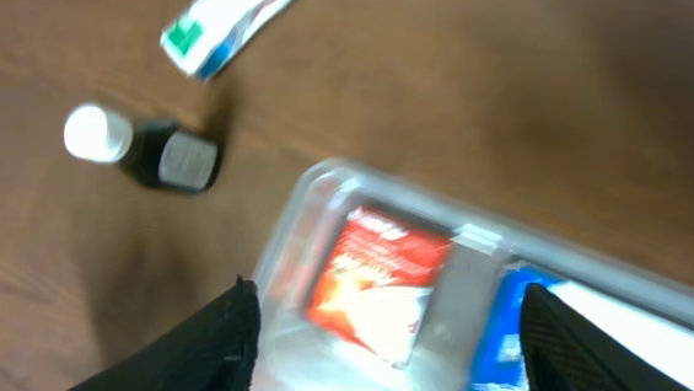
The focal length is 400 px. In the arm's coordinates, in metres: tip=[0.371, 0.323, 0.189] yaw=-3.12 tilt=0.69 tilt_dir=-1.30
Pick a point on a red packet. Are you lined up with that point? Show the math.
Red packet: pixel (375, 285)
Where the gripper would land, going straight down: (444, 280)
Offset right in the picture: about -0.042 m
Offset up in the picture: about -0.003 m
Picture right, in the arm's axes = (cos(yaw), sin(yaw)) = (cos(-3.12), sin(-3.12)) = (-1.000, -0.022)
Picture up, in the arm's axes = (-sin(yaw), cos(yaw)) = (0.022, -1.000)
Move = offset right * picture right + offset up * picture up = -0.042 * (-1.000, -0.022) + (-0.003) * (0.022, -1.000) = (0.042, 0.004) m
Goal = tip + move = (0.371, 0.323) + (0.042, 0.004) = (0.413, 0.327) m
Distance to move = sqrt(0.042^2 + 0.004^2) = 0.042 m
Lined up (within 0.02 m)? 0.042 >= 0.02, so no
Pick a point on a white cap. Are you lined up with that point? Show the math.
White cap: pixel (100, 130)
Where the gripper would land, going straight down: (444, 280)
Offset right in the picture: about -0.192 m
Offset up in the picture: about 0.085 m
Picture right, in the arm's axes = (cos(yaw), sin(yaw)) = (cos(-3.12), sin(-3.12)) = (-1.000, -0.022)
Picture up, in the arm's axes = (-sin(yaw), cos(yaw)) = (0.022, -1.000)
Move = offset right * picture right + offset up * picture up = -0.192 * (-1.000, -0.022) + 0.085 * (0.022, -1.000) = (0.194, -0.081) m
Goal = tip + move = (0.371, 0.323) + (0.194, -0.081) = (0.565, 0.242) m
Distance to move = sqrt(0.194^2 + (-0.081)^2) = 0.210 m
Lined up (within 0.02 m)? 0.210 >= 0.02, so no
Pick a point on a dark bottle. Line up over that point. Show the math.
Dark bottle: pixel (170, 157)
Where the gripper would land, going straight down: (444, 280)
Offset right in the picture: about -0.187 m
Offset up in the picture: about 0.082 m
Picture right, in the arm's axes = (cos(yaw), sin(yaw)) = (cos(-3.12), sin(-3.12)) = (-1.000, -0.022)
Picture up, in the arm's axes = (-sin(yaw), cos(yaw)) = (0.022, -1.000)
Move = offset right * picture right + offset up * picture up = -0.187 * (-1.000, -0.022) + 0.082 * (0.022, -1.000) = (0.189, -0.078) m
Goal = tip + move = (0.371, 0.323) + (0.189, -0.078) = (0.560, 0.245) m
Distance to move = sqrt(0.189^2 + (-0.078)^2) = 0.204 m
Lined up already (within 0.02 m)? 0.204 >= 0.02, so no
